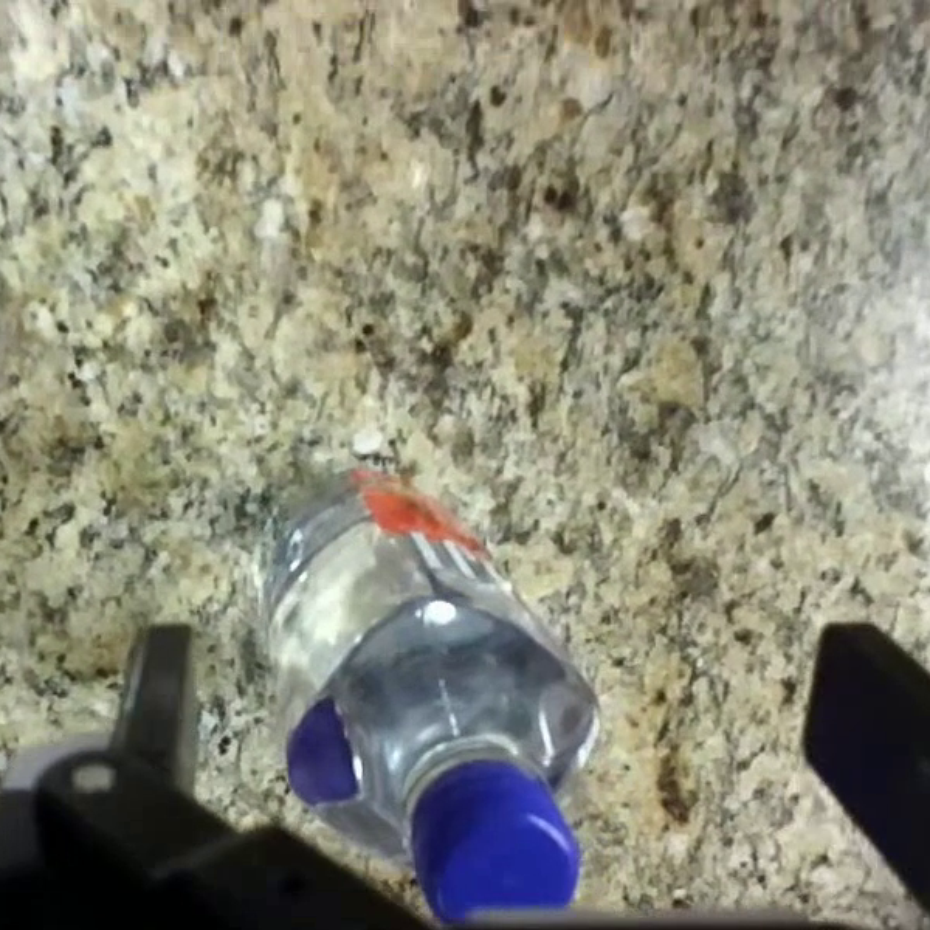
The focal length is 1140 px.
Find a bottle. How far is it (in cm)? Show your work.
Location: (439, 718)
Edges: (308, 804), (539, 621)
Apparent size = √((539 - 308)² + (804 - 621)²) = 295 px
Actual size ≈ 6.7 cm
Distance = focal length · actual size / apparent size = 1140 · 6.7 / 295 = 25.9 cm
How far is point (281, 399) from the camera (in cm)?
36.2
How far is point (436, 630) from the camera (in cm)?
24.4
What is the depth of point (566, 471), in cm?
37.8
